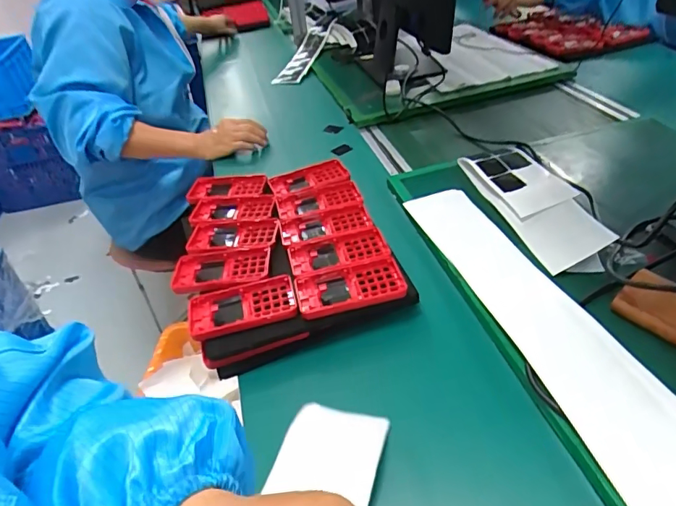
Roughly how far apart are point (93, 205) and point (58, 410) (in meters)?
0.981

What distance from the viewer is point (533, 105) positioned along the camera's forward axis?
1040mm

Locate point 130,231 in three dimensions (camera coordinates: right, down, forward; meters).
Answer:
(-0.498, -0.051, 1.136)

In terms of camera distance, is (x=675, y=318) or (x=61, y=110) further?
(x=61, y=110)

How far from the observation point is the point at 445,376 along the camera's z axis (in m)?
0.548

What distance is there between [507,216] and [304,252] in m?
0.279

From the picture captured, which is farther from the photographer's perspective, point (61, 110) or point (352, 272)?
point (61, 110)

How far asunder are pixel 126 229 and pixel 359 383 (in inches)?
32.42

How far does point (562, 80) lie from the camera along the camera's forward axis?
1.040 m

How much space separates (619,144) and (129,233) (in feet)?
3.438

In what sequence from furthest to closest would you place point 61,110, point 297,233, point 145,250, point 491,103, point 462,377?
point 145,250, point 491,103, point 61,110, point 297,233, point 462,377

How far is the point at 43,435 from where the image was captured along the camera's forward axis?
243mm

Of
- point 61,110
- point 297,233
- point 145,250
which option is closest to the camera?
point 297,233

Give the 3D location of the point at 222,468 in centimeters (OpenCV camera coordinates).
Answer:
(-5.7, 10.6, 23.2)

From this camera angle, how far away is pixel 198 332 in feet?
1.746

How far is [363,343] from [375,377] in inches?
1.61

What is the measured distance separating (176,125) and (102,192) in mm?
225

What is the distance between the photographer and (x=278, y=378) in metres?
0.527

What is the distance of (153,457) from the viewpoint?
21.3cm

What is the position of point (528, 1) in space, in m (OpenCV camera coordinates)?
(0.572, -0.754, 1.417)

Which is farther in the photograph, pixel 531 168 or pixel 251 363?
pixel 531 168

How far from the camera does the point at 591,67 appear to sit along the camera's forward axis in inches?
45.01

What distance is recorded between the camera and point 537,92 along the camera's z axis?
40.76 inches
